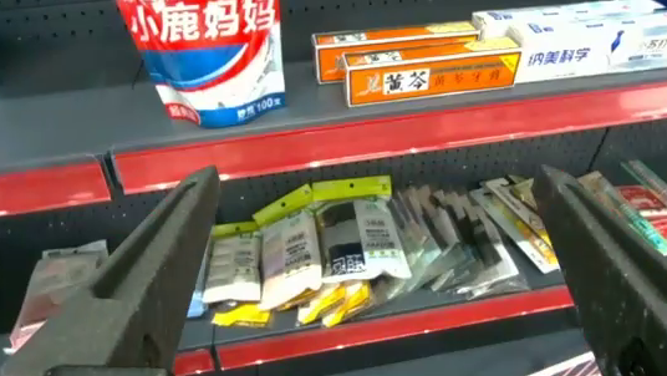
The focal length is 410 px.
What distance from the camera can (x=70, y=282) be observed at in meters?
0.750

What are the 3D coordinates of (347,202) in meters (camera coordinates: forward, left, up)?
(0.782, -0.026, -0.027)

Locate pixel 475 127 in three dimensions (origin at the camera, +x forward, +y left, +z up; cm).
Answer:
(43.1, -14.7, 6.3)

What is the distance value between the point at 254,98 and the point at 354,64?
104 mm

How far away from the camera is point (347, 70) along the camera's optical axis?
406 millimetres

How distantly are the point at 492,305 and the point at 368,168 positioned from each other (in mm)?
349

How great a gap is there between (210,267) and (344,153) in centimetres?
44.4

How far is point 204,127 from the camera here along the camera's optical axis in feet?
1.366

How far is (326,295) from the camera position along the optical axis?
68.6cm

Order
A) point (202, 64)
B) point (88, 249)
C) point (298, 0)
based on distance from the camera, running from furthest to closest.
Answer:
1. point (88, 249)
2. point (298, 0)
3. point (202, 64)

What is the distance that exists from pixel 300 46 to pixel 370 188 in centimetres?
33.2

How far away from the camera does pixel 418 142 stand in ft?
1.392

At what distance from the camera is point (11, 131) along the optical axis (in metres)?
0.447

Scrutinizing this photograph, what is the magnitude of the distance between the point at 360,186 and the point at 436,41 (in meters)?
0.409

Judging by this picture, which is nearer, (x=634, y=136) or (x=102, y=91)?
(x=102, y=91)

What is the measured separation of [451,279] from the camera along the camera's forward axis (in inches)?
28.51

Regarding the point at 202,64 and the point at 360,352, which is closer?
the point at 202,64

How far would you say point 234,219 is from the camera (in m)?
0.866

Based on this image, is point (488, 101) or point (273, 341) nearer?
point (488, 101)

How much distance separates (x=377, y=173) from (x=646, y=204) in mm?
574

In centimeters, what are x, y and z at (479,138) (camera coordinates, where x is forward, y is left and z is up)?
(43.3, -15.2, 5.1)

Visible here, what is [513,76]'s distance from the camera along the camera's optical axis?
43.8 centimetres

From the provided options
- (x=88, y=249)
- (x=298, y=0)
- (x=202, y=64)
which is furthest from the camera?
(x=88, y=249)
